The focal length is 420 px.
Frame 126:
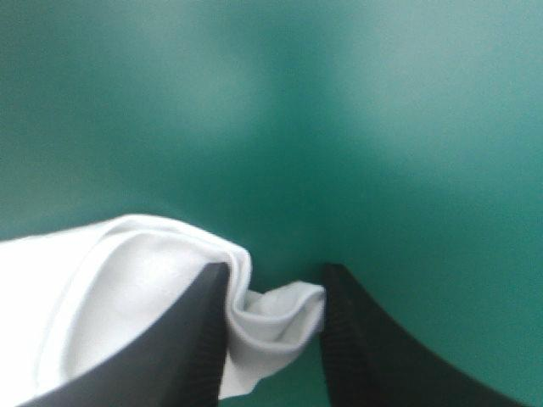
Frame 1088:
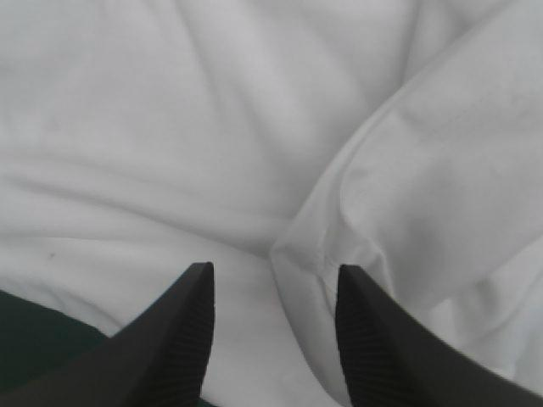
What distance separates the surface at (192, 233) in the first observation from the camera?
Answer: The surface at (192, 233) in the first observation sits about 0.116 m away.
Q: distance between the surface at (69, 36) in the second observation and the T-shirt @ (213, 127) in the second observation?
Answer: I'd say 0.062 m.
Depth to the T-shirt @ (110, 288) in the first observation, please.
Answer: 0.111 m from the camera.
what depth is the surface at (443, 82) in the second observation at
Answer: 0.125 m, roughly.
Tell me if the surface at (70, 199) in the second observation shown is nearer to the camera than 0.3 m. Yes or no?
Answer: yes
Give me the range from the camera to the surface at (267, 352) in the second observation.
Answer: Its depth is about 0.188 m.
